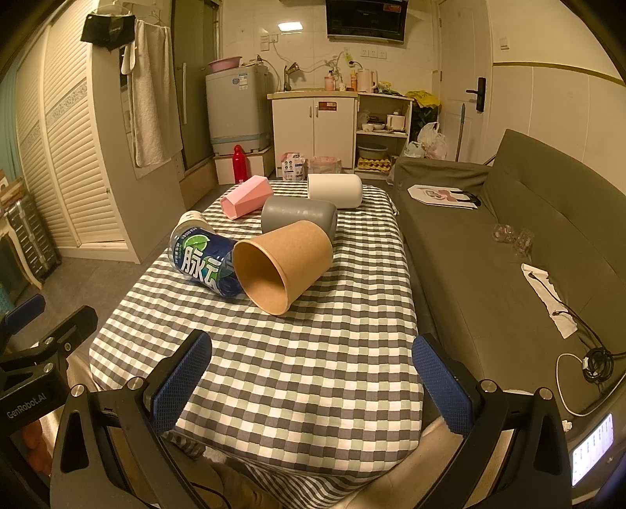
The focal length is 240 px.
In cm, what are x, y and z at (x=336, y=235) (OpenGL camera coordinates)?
(3.7, 4.5, -38.5)

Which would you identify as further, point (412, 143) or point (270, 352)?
point (412, 143)

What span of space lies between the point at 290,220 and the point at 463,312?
47.6 centimetres

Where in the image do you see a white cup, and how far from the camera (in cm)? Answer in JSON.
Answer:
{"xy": [335, 191], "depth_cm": 42.2}

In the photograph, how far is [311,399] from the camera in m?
0.18

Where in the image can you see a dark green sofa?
(547,234)

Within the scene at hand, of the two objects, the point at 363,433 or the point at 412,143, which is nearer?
the point at 363,433

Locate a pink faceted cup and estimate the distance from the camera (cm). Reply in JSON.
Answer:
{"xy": [246, 202], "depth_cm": 42.5}

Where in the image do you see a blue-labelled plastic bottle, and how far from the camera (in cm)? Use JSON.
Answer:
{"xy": [203, 260], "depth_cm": 25.2}

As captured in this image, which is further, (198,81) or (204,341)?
(198,81)

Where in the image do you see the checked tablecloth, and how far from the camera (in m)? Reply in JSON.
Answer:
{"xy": [313, 376], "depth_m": 0.201}

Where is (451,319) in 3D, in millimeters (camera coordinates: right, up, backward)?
(358, -145, -540)

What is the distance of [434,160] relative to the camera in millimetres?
1076

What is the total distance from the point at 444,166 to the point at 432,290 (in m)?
0.76

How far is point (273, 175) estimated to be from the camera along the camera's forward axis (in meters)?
2.10

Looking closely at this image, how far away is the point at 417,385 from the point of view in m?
0.19

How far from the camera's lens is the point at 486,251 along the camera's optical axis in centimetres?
68.3

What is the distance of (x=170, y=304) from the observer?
0.27 meters

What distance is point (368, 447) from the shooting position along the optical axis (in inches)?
5.77

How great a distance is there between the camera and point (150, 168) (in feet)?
3.64

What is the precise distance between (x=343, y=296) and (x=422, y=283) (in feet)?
1.92

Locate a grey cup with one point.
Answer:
(299,215)

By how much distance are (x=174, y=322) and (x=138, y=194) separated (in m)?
1.25
